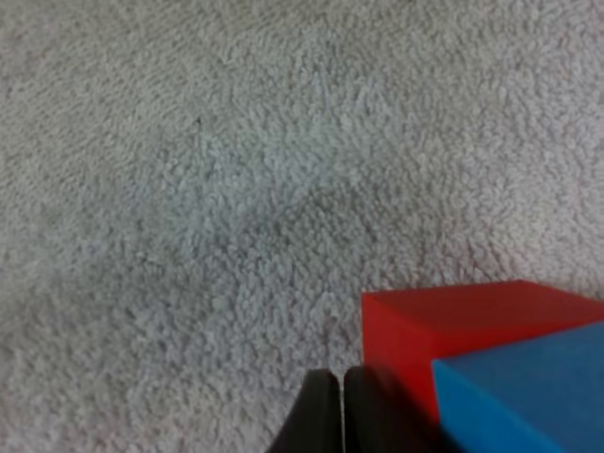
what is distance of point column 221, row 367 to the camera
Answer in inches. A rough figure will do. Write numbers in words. Six inches
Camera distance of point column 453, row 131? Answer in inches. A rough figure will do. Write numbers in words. Five inches
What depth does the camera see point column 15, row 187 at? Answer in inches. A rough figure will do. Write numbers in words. Six inches
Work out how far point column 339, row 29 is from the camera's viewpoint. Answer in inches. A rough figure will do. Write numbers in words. Five inches
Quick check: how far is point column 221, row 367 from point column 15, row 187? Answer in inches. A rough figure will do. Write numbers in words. Three inches
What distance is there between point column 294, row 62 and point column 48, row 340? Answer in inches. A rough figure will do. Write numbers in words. Four inches
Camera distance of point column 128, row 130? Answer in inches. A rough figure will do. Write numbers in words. Five inches
